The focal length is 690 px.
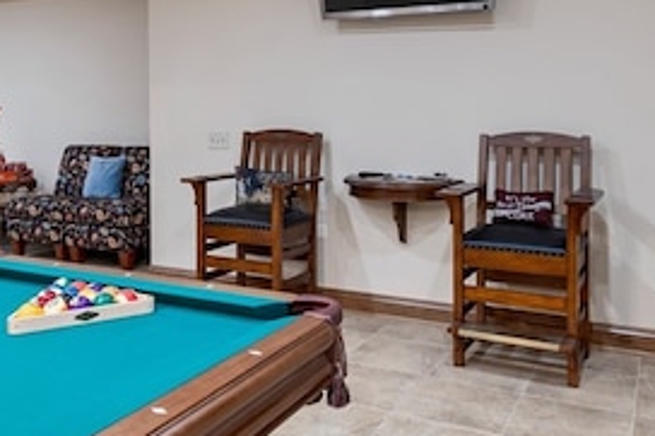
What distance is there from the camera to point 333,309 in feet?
5.55

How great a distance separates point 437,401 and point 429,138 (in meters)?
1.56

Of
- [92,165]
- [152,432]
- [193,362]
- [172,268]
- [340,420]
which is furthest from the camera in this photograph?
[92,165]

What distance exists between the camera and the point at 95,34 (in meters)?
6.13

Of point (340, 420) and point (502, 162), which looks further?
point (502, 162)

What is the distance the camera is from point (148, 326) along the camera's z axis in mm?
1648

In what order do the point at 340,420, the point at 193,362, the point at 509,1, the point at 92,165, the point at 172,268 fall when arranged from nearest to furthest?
the point at 193,362 < the point at 340,420 < the point at 509,1 < the point at 172,268 < the point at 92,165

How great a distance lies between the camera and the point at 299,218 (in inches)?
163

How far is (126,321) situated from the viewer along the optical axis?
5.52 feet

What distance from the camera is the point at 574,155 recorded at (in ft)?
11.7

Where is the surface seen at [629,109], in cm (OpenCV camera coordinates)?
(154, -57, 355)

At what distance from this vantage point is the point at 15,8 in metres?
6.53

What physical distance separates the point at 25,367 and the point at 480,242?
232 centimetres

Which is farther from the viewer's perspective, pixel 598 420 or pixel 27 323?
pixel 598 420

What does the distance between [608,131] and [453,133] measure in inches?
31.9

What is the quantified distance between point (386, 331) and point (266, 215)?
931 millimetres

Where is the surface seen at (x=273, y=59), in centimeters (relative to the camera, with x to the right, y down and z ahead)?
(-36, -105, 441)

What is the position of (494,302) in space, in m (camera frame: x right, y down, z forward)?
(0.76, 0.37, 3.30)

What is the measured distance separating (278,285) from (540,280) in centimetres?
140

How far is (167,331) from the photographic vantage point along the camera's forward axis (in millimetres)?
1612

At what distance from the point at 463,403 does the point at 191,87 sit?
111 inches

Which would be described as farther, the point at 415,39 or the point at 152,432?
the point at 415,39

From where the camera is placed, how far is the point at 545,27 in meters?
3.66
